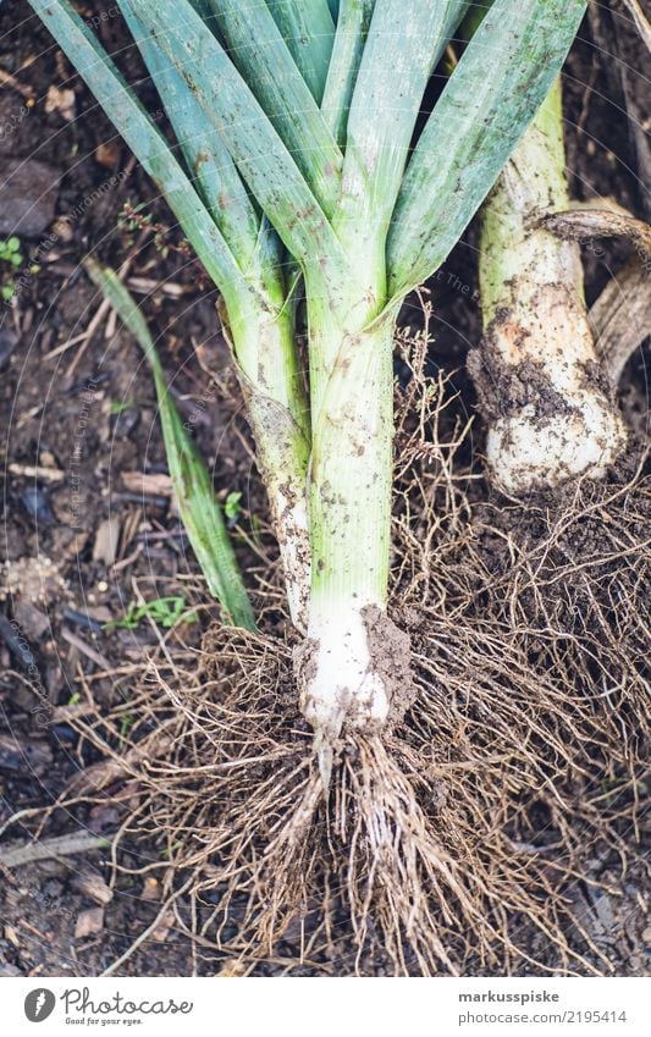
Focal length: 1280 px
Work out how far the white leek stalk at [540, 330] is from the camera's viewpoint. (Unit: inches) 22.6 in
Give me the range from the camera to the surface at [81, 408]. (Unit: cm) 64.1 cm
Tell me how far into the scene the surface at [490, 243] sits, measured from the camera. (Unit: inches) 23.0 in
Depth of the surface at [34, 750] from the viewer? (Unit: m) 0.618 m
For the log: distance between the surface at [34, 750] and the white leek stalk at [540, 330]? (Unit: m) 0.311 m
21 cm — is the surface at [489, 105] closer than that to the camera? no
